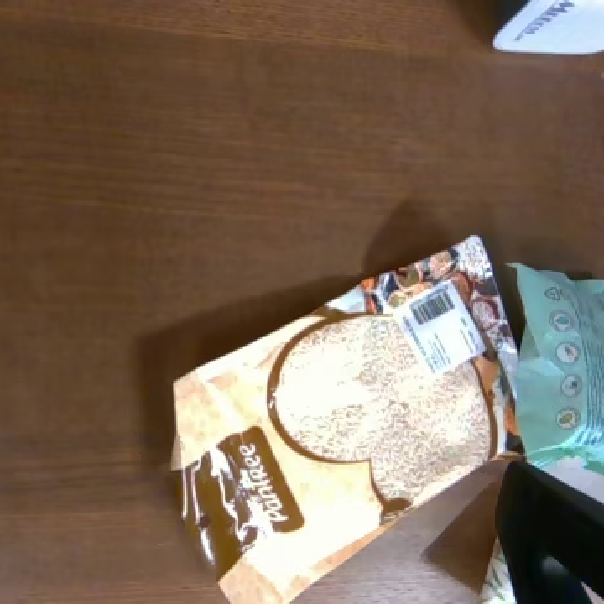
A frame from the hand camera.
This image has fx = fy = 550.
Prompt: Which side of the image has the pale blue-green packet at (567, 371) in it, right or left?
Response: right

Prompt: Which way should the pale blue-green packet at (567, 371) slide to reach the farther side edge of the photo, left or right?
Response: left

